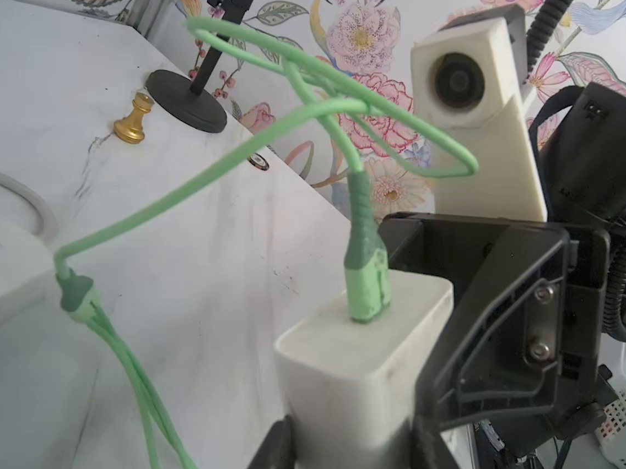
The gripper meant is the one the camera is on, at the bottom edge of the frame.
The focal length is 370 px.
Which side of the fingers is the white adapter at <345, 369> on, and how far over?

0.002 m left

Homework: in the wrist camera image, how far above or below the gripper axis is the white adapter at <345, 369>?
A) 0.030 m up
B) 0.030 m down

A)

